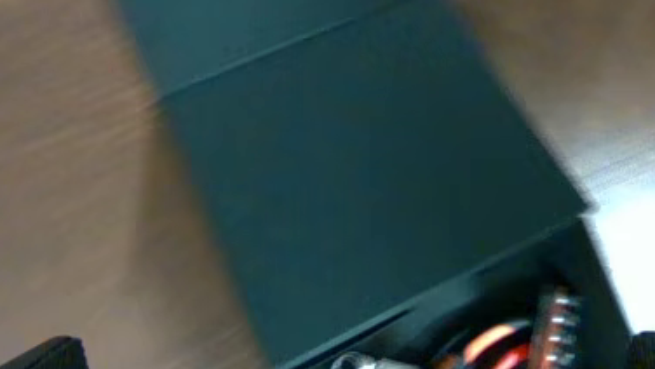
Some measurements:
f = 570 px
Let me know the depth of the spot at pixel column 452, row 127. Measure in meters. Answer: about 0.338 meters
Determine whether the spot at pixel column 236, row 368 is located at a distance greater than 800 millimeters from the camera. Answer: no
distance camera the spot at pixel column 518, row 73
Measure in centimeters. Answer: about 39.3 centimeters
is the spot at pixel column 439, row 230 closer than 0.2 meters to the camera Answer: no
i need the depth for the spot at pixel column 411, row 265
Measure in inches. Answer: about 12.1 inches
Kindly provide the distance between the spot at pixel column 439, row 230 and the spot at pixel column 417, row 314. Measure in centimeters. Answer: about 9.4 centimeters
